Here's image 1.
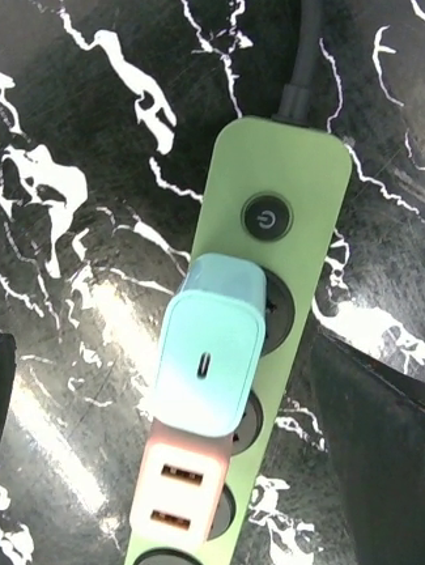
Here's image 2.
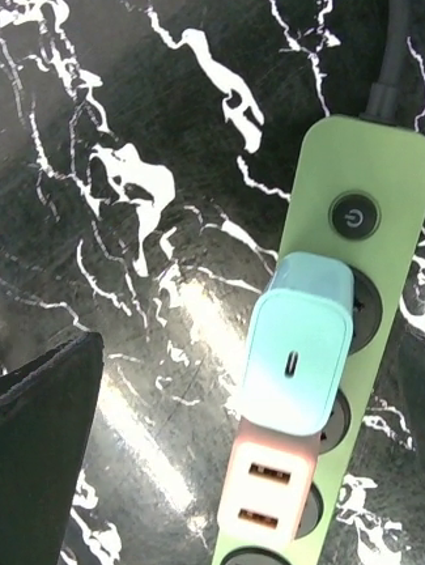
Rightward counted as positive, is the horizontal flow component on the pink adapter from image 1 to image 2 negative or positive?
Positive
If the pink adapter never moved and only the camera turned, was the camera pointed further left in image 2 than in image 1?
Yes
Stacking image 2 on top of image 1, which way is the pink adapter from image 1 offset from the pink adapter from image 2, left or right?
Left
